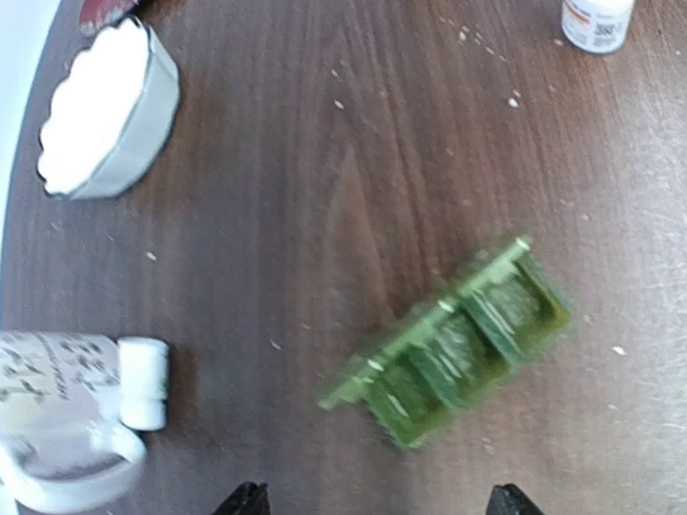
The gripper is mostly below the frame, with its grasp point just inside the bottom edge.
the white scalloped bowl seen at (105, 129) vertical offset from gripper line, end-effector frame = up 8.6 cm
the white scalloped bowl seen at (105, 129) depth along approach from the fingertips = 17.5 cm
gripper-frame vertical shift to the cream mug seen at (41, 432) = down 5.0 cm
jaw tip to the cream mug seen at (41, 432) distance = 19.0 cm
